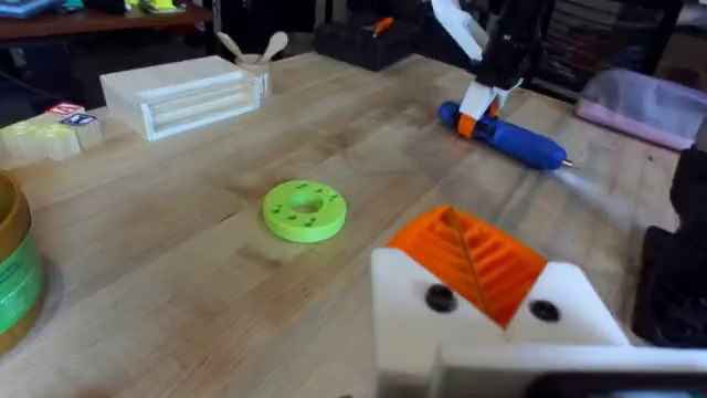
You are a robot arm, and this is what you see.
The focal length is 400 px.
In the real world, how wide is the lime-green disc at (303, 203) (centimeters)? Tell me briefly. 8.9 cm wide.
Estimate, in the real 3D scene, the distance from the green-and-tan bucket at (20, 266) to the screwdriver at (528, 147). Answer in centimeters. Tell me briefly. Roughly 60.2 cm in a straight line.
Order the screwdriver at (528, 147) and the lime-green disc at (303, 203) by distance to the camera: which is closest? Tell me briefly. Should be the lime-green disc.
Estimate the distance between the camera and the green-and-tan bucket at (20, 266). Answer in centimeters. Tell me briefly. Maybe 27.0 cm.
